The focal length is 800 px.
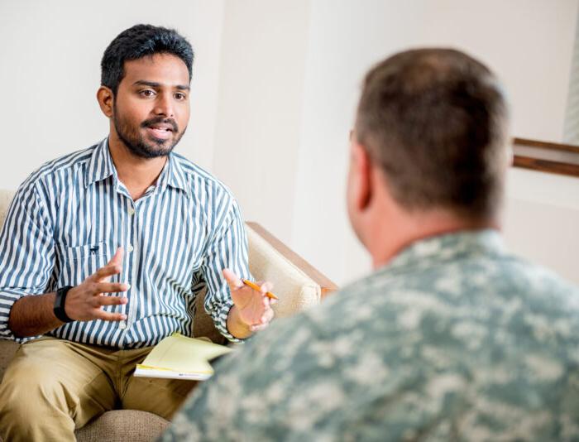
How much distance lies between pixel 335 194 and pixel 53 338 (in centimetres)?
164

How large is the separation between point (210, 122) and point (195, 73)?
0.67 ft

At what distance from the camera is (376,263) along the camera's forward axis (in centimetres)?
89

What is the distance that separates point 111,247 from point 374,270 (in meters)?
1.22

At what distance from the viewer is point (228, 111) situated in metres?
3.17

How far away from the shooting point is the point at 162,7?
2.90 m

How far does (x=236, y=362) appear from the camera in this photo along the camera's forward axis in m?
0.79

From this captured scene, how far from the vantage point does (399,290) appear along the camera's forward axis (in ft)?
2.47

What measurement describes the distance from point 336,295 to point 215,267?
4.14 ft

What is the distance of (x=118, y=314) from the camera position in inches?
64.0

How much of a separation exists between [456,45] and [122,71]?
1.83 m

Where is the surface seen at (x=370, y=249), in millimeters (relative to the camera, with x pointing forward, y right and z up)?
(882, 89, -32)

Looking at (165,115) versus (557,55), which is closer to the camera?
(165,115)

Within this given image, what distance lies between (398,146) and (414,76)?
8cm

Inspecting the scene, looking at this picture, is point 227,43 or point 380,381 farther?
point 227,43

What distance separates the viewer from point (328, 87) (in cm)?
314

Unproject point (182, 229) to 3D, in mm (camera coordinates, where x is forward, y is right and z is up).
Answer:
(2016, -271, -22)

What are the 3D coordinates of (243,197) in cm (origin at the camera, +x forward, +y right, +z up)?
(322, -19, 10)

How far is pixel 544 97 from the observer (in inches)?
125

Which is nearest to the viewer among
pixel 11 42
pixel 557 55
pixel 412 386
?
pixel 412 386

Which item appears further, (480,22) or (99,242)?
(480,22)

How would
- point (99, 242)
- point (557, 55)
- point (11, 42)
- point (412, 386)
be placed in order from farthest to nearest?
point (557, 55) > point (11, 42) > point (99, 242) > point (412, 386)

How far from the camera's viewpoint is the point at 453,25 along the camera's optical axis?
11.2ft
